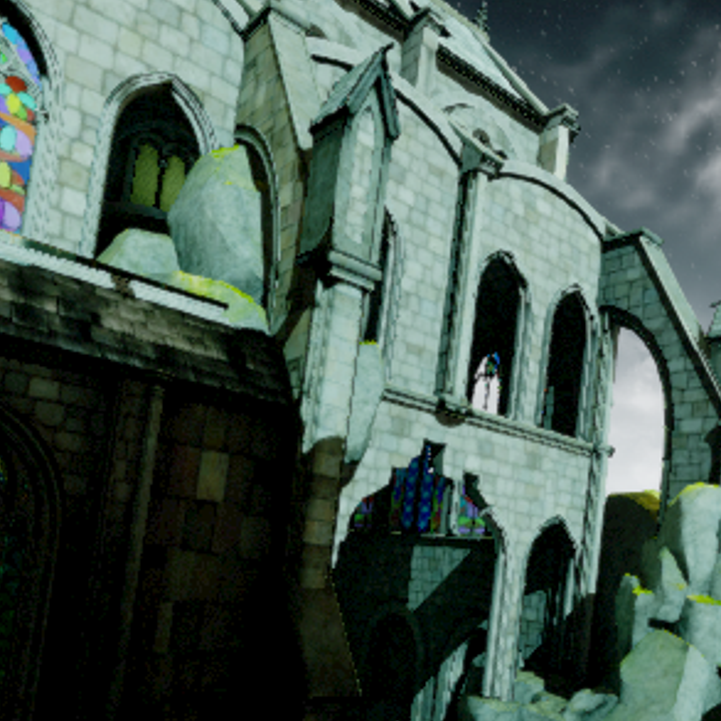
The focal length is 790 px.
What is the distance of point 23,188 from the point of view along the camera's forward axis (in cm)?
2919

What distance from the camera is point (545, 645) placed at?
21.9 m

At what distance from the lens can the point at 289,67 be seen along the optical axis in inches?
648

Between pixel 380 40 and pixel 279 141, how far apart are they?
1068 centimetres

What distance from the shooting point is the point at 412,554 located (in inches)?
1116

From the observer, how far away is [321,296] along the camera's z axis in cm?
1300

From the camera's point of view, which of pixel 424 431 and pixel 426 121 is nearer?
pixel 424 431

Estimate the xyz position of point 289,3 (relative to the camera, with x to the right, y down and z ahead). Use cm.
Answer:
(-159, -895, 2337)

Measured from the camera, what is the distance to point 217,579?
11870 mm

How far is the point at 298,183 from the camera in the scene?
48.0 ft

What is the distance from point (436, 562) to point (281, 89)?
54.7 ft

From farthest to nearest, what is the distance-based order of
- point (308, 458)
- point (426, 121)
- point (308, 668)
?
point (426, 121), point (308, 458), point (308, 668)

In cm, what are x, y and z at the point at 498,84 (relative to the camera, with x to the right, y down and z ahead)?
(460, -848, 2697)

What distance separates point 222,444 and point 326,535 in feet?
6.76

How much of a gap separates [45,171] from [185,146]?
1659cm

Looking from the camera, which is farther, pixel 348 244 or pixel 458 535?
pixel 458 535

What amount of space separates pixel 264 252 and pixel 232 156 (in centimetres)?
224

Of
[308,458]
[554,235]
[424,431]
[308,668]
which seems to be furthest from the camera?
[554,235]

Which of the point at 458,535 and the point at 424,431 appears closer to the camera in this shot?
the point at 424,431

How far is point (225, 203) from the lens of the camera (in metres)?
15.9

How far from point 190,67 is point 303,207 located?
16.3 ft

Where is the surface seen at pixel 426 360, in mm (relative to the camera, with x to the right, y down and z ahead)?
(1733, 102, 19884)

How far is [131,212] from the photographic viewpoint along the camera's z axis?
29.9 m
